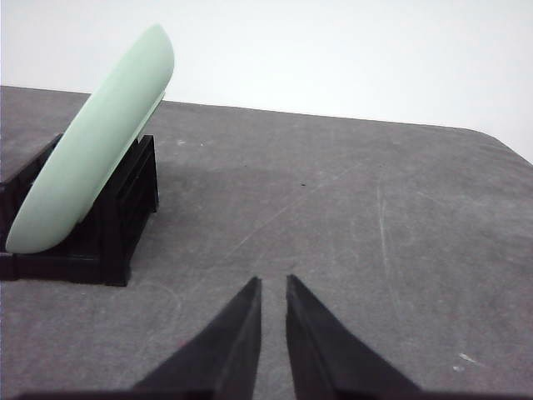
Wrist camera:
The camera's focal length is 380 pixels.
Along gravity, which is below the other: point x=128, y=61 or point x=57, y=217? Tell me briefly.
Of point x=128, y=61 and point x=57, y=217, point x=57, y=217 is lower.
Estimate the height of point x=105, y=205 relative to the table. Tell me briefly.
Relative to the table, the height of point x=105, y=205 is 7.2 centimeters.
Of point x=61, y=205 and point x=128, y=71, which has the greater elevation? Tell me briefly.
The one that's higher is point x=128, y=71.
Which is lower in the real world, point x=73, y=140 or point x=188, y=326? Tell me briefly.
The one that's lower is point x=188, y=326.
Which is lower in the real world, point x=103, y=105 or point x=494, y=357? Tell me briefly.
Of point x=103, y=105 and point x=494, y=357, point x=494, y=357 is lower.
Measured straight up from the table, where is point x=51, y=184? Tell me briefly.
Measured up from the table, point x=51, y=184 is at 10.6 centimeters.
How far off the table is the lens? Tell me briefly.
The lens's height over the table is 21.6 centimeters.
